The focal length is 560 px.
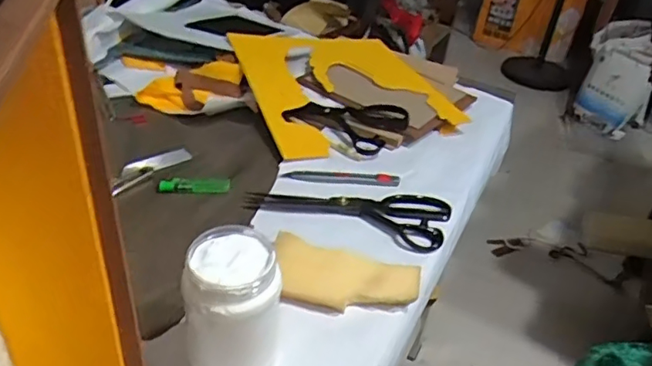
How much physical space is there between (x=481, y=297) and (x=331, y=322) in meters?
1.136

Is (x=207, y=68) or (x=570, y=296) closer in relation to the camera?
(x=207, y=68)

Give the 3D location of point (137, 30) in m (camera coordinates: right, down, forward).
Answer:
(-0.313, -0.253, 0.945)

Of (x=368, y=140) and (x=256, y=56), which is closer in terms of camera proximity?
(x=368, y=140)

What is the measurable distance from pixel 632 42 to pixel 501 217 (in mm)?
1149

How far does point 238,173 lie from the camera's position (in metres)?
0.733

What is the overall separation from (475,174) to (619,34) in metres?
2.095

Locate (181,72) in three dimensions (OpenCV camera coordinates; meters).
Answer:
(-0.227, -0.173, 0.894)

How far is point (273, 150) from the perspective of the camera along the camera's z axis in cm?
76.9

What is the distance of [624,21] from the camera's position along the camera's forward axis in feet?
8.097

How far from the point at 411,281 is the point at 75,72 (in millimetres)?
410

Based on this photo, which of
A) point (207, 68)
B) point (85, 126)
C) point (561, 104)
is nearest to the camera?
point (85, 126)

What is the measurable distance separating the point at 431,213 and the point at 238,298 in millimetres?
338

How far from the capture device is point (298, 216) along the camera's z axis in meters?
0.673

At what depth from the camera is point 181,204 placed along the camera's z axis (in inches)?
27.07

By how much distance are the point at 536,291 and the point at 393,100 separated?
39.02 inches

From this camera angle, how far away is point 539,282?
5.441ft

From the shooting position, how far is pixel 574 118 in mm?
2294

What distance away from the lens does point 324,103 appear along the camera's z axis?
0.865 meters

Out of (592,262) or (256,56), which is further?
(592,262)

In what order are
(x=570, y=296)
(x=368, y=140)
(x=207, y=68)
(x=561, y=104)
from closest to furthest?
(x=368, y=140), (x=207, y=68), (x=570, y=296), (x=561, y=104)

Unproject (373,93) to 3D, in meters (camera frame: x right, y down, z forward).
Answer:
(0.078, -0.148, 0.936)

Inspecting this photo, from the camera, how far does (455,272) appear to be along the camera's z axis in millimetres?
1627
